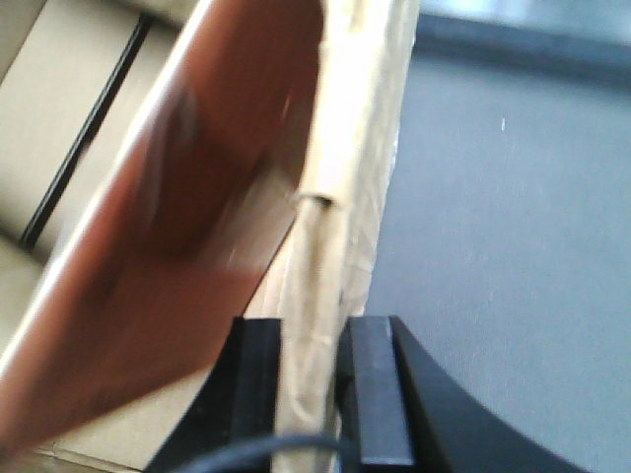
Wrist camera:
Along the viewing direction, how far away is pixel (334, 94)? I need it in centimeters. No need to be exact. Answer: ~9cm
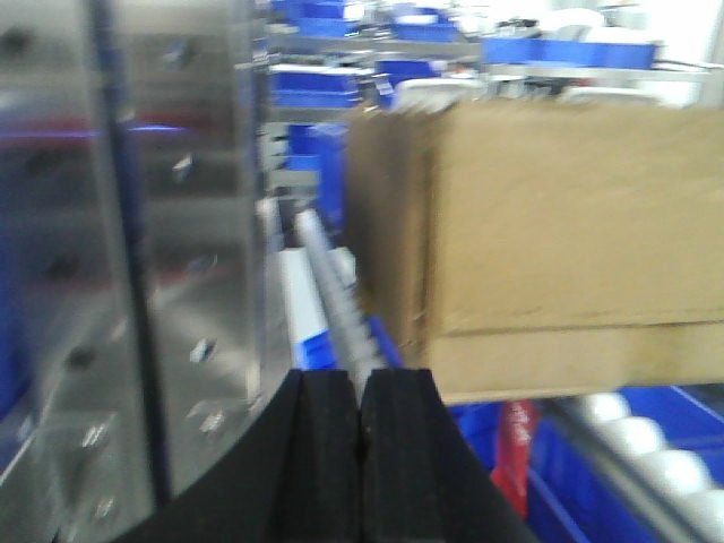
Along the viewing direction, how far away is pixel (455, 524)? I need it in centimeters. No need to be exact. Answer: ~7cm
